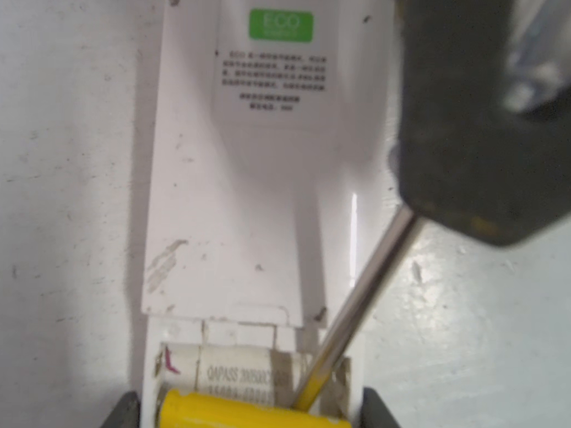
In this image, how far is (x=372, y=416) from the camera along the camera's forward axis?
8.7 cm

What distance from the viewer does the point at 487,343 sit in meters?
0.107

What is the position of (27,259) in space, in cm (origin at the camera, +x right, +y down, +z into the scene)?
(-6.9, 1.2, 9.2)

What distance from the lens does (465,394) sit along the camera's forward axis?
0.105 m

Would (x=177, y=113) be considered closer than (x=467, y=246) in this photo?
Yes

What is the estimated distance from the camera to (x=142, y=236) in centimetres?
9.7

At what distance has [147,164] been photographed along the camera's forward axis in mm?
98

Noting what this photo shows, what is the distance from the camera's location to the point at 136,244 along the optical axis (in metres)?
0.096

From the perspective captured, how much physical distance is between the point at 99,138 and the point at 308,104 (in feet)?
0.186

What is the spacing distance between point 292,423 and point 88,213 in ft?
0.230

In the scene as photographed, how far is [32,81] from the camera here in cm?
9.3

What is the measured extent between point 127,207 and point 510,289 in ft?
0.341

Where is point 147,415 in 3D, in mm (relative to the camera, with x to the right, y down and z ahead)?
(-33, 44, 85)

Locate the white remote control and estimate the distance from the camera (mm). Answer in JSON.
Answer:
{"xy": [240, 193], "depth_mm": 89}

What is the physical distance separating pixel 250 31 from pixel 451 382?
9.8 centimetres

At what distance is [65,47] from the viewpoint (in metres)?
0.095
